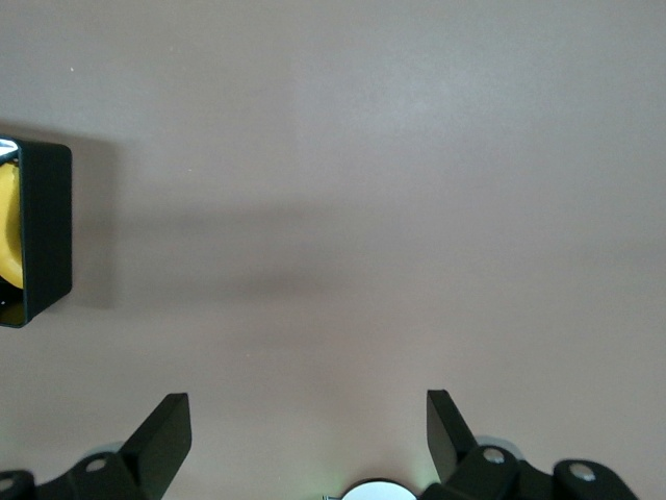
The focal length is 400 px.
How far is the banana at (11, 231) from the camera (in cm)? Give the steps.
Physical size ≈ 16.9 cm
Edge pixels: (11, 164), (11, 283)
Size in the image = 283 − 164 = 119 px
Depth = focal length × physical size ÷ size in the image = 400 × 16.9 ÷ 119 = 56.8 cm
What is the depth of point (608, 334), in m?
0.592
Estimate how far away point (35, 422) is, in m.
0.676
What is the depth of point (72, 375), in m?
0.649
